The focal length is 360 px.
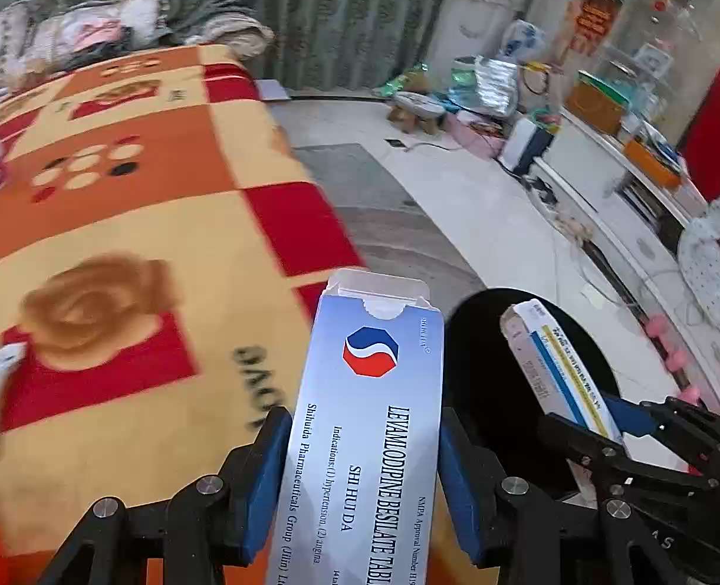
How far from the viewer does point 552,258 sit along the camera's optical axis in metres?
1.279

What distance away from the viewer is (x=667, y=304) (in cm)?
107.5

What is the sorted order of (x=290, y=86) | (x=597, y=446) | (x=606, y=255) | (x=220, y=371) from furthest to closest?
(x=290, y=86) > (x=606, y=255) > (x=220, y=371) > (x=597, y=446)

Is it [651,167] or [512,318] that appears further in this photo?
[651,167]

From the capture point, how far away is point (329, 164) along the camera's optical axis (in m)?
1.332

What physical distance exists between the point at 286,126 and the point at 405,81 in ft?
2.644

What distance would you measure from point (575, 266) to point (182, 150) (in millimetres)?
1414

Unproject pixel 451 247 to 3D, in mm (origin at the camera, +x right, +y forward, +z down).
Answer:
(293, 1145, -147)

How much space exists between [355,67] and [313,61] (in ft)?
0.939

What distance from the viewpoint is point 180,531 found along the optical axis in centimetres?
5.6

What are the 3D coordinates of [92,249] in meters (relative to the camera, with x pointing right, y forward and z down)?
(-0.225, 0.246, -0.043)

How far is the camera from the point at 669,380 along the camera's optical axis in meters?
1.015

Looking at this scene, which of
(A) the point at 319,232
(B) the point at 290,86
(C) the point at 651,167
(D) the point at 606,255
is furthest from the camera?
(B) the point at 290,86

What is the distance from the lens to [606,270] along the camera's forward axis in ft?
4.306

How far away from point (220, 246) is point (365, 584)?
0.255 meters

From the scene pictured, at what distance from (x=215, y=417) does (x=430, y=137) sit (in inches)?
72.88

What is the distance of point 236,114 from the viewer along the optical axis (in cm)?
44.5

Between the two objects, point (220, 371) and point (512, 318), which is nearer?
point (512, 318)

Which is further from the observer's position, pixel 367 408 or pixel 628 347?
pixel 628 347

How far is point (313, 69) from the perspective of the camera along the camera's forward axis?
185.4cm

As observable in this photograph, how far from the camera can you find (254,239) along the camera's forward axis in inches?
11.22

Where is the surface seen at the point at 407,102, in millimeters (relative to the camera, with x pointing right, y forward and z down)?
(232, 1642, -961)

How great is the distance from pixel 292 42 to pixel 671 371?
95.12 inches
